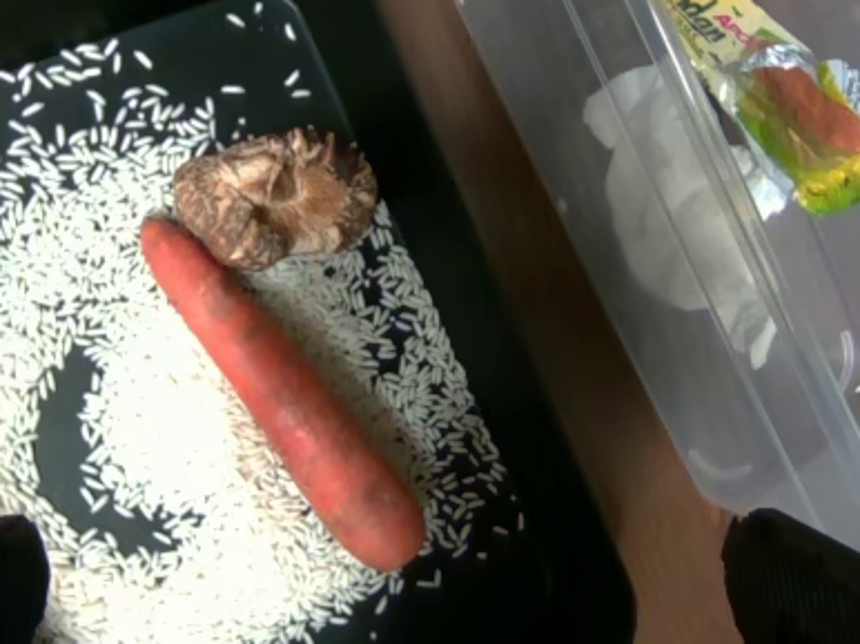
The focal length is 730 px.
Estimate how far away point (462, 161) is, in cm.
27.0
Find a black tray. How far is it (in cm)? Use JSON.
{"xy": [540, 633], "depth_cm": 26.6}
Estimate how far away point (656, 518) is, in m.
0.29
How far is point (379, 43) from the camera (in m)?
0.23
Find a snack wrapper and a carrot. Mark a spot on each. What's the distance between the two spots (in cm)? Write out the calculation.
Snack wrapper: pixel (825, 114), depth ≈ 23.1 cm
Carrot: pixel (362, 498), depth ≈ 22.3 cm
Difference in the image plane ≈ 19.2 cm
Depth difference = 23.1 - 22.3 = 0.8 cm
Total distance = sqrt(difference in the image plane^2 + depth difference^2) = sqrt(19.2^2 + 0.8^2) = 19.2 cm
